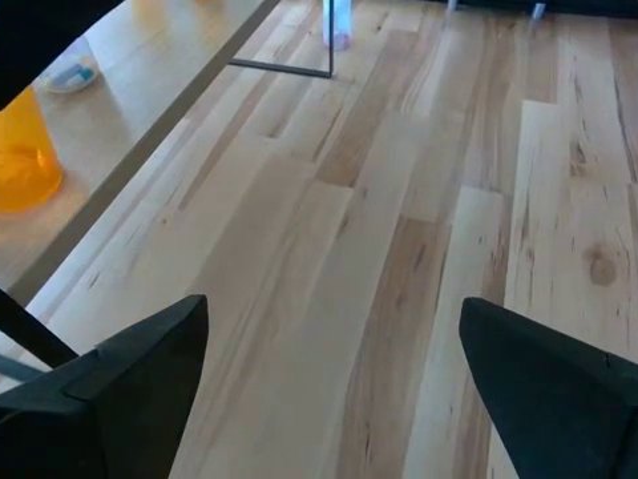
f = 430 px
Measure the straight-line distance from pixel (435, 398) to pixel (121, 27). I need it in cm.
32.0
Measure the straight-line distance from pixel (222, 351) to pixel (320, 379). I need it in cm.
7.1
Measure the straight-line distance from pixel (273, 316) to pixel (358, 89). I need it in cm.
29.2
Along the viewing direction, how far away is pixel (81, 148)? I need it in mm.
210
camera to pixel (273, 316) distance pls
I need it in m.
0.313
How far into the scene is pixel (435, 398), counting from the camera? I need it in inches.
10.8
